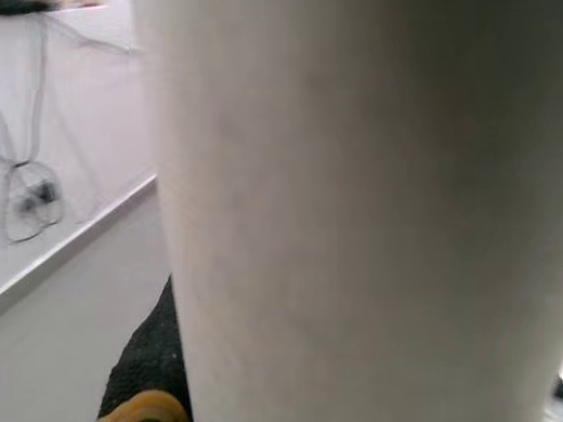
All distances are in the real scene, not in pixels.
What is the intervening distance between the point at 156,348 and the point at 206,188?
3.3cm

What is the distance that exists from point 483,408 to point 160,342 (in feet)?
0.168

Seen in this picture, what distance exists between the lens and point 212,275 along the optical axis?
0.199ft

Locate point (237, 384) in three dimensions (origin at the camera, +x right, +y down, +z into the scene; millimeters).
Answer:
(-7, 26, 66)

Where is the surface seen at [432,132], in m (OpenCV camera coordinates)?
(0.017, -0.009, 0.050)

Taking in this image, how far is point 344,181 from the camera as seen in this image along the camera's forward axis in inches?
2.04

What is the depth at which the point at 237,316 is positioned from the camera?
0.201 ft

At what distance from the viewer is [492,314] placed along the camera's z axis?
57 millimetres

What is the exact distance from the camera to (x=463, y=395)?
0.206ft

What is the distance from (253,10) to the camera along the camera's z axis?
47 millimetres

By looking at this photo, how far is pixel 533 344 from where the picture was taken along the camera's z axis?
0.062m

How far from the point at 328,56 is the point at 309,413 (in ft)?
0.166

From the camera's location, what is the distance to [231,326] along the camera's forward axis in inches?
2.46

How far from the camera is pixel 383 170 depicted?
2.04 inches

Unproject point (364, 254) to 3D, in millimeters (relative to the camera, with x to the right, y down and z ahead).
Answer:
(10, 5, 54)

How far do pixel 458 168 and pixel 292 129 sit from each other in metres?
0.020

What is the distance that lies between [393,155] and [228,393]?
0.044 meters
